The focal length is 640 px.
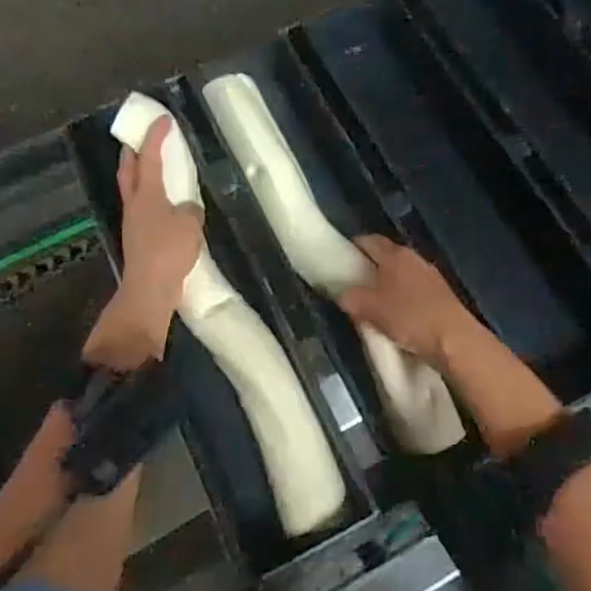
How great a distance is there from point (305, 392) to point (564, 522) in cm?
20.3

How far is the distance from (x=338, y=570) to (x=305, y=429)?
3.49 inches

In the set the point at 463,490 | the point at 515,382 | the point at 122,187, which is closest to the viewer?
the point at 515,382

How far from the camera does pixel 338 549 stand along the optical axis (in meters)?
0.433

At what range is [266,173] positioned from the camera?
0.516 metres

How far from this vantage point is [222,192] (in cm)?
51.7

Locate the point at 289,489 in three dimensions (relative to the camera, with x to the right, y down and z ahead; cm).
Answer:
(-0.3, 12.7, 44.4)

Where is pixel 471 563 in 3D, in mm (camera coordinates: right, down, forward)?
(105, 159, 399)

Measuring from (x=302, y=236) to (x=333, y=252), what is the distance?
0.091ft

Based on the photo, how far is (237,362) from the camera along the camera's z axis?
46.7cm

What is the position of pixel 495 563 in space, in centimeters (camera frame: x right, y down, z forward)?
(11.7, 15.6, 39.1)

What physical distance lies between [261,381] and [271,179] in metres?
0.161

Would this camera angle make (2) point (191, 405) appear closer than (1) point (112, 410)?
No

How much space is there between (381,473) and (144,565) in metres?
0.153

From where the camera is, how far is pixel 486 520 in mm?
400

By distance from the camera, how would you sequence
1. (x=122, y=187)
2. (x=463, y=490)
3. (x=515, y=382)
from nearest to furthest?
(x=515, y=382), (x=463, y=490), (x=122, y=187)

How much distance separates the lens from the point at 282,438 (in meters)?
0.452

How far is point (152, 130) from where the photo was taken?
0.515 meters

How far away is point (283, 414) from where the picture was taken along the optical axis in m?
0.456

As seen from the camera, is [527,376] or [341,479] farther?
[341,479]

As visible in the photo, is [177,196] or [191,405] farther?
[177,196]

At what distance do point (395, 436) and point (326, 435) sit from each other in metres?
0.049

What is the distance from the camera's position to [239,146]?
1.721ft
